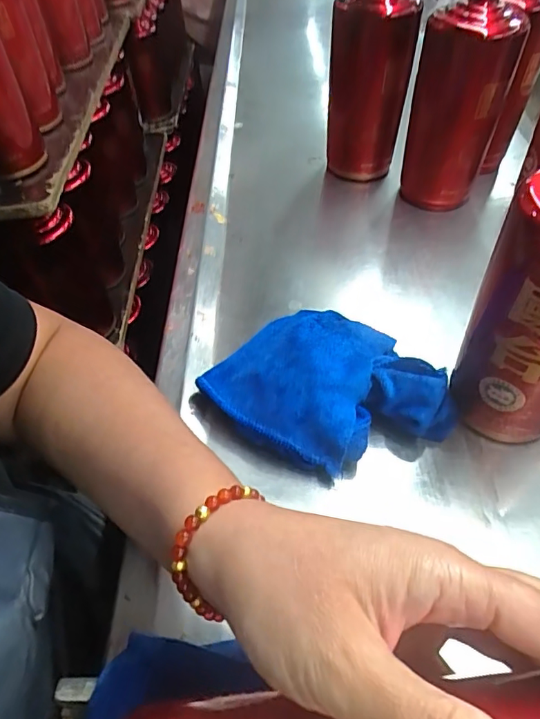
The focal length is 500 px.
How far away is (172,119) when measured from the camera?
3.062ft

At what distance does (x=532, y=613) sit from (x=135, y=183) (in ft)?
2.595

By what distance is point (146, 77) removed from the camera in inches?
34.08

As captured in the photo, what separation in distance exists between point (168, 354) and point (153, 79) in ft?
2.288

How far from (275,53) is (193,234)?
2.123 ft

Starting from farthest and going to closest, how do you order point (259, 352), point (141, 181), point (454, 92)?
point (141, 181) → point (454, 92) → point (259, 352)

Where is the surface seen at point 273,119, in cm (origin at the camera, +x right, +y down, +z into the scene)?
(0.7, -57.6, 118.9)

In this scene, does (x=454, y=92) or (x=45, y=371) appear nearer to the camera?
(x=45, y=371)

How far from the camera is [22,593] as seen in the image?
23.3 cm

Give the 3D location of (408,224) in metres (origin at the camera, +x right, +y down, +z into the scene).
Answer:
(0.140, -0.137, 0.501)

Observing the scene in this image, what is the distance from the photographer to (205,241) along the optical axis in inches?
19.13

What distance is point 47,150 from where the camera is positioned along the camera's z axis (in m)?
0.521

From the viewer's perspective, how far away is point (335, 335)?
1.168 ft

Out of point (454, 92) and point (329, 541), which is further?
point (454, 92)

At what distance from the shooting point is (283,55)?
0.936 metres

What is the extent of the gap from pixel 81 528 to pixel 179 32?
46.72 inches

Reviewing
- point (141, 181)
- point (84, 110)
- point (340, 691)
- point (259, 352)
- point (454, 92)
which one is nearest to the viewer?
point (340, 691)

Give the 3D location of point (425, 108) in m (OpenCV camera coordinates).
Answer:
(0.182, -0.295, 0.581)

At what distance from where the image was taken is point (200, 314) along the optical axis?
1.410 ft

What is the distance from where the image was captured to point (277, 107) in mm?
1134

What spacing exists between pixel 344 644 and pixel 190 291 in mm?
341

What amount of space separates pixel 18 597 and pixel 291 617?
0.147m

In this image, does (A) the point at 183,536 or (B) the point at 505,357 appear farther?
(B) the point at 505,357
